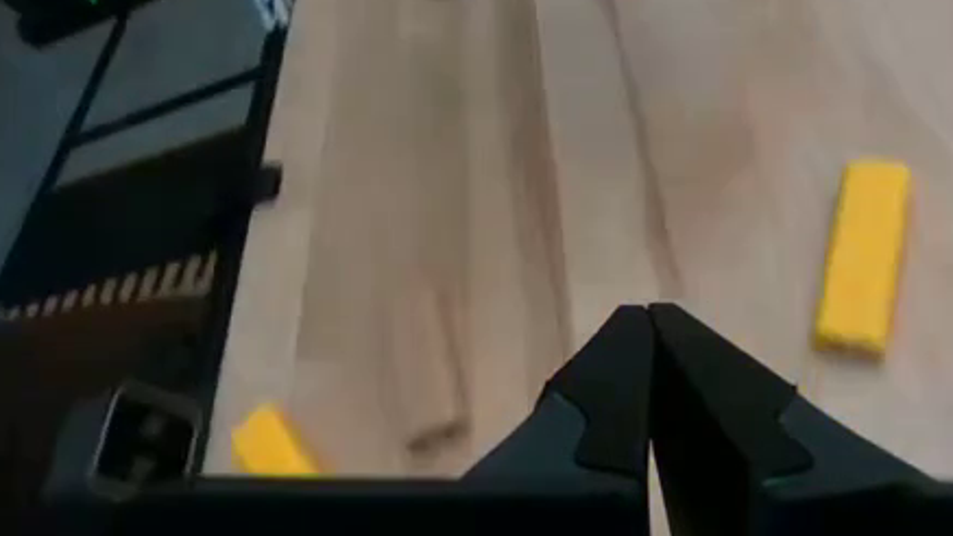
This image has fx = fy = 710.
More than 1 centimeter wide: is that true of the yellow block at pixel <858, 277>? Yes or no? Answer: yes
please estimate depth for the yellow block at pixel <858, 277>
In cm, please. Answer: 24.8
